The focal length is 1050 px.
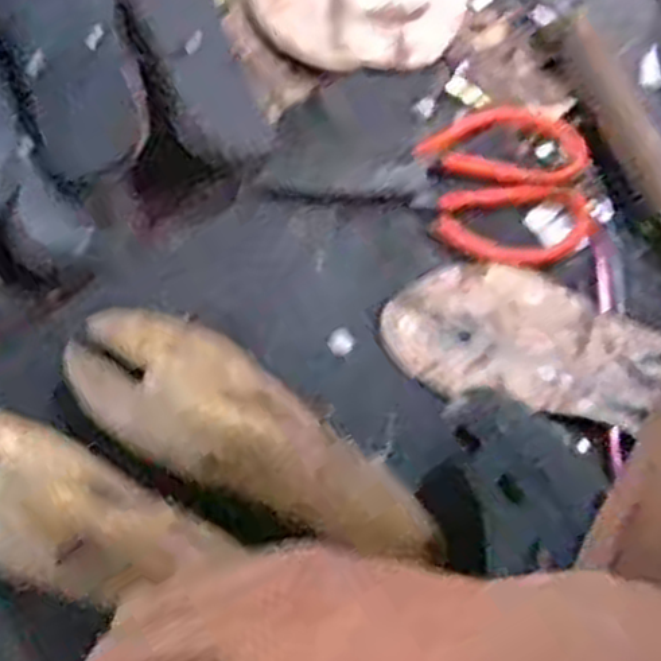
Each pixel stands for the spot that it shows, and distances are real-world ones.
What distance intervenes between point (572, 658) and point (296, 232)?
15.64 inches

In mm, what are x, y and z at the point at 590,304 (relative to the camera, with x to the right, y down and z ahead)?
(157, -16, 672)

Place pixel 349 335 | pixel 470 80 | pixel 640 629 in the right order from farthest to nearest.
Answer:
1. pixel 470 80
2. pixel 349 335
3. pixel 640 629

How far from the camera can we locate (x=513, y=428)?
564 mm

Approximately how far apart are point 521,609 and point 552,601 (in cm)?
1.3

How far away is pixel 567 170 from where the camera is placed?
0.696 meters

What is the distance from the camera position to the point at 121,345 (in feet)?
1.995

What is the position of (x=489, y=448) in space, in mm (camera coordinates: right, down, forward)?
(80, 61, 559)

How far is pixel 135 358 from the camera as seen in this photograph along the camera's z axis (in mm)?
604

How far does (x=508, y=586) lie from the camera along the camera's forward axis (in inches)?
12.57

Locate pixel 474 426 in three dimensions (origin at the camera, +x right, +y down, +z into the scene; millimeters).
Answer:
(73, 50, 560)

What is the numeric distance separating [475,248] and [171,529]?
0.262m

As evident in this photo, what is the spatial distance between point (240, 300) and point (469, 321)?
141 millimetres

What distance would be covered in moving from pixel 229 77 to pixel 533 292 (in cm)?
23.7

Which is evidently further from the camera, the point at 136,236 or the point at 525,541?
the point at 136,236

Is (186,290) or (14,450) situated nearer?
(14,450)

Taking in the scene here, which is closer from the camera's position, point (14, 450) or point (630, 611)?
point (630, 611)

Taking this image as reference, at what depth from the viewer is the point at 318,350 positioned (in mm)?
651

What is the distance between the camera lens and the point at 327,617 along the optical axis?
28.7 cm

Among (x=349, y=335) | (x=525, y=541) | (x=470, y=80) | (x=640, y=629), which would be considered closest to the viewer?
(x=640, y=629)

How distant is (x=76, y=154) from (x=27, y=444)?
18.8cm

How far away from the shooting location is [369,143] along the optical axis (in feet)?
2.300

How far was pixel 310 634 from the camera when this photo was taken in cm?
28.4
